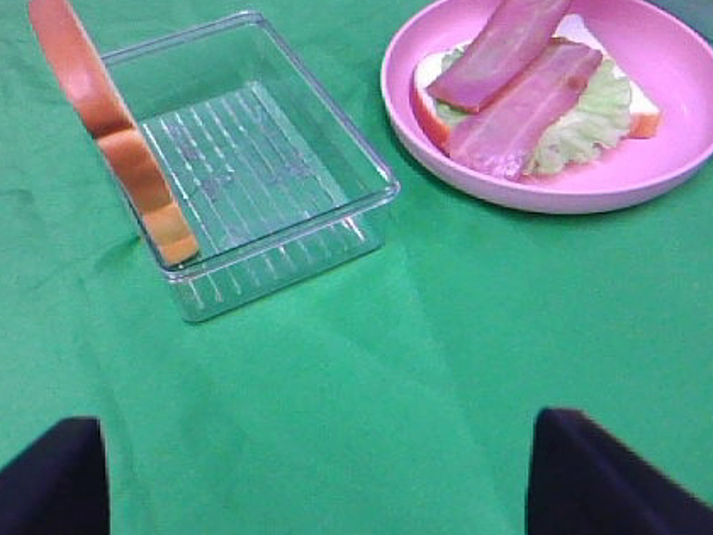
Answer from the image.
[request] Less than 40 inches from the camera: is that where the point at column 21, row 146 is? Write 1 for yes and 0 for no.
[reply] 1
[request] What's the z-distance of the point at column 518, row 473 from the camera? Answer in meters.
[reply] 0.39 meters.
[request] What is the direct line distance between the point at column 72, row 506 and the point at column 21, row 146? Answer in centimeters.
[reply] 48 centimeters.
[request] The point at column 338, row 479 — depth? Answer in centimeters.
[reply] 39 centimeters.
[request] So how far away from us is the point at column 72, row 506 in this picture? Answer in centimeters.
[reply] 10 centimeters.
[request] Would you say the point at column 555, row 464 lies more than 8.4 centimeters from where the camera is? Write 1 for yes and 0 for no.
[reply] 1
